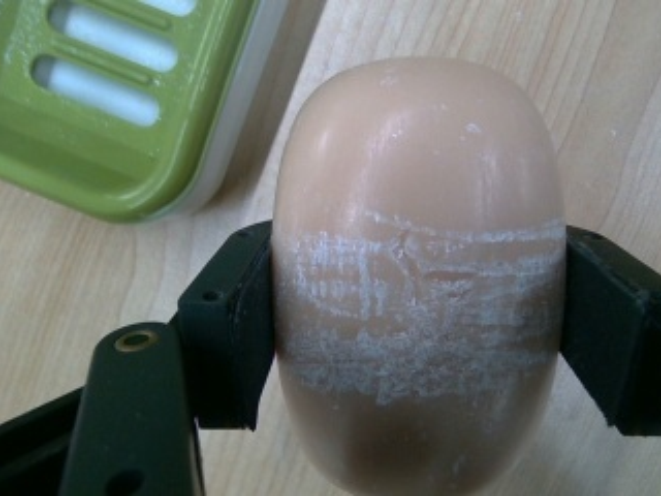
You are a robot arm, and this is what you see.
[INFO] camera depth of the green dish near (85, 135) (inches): 5
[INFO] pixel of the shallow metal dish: can't see any shallow metal dish
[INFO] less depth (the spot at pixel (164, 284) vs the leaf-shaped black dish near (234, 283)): not in view
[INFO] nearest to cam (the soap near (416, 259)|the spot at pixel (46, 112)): soap near (416, 259)
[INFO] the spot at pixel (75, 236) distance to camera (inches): 6
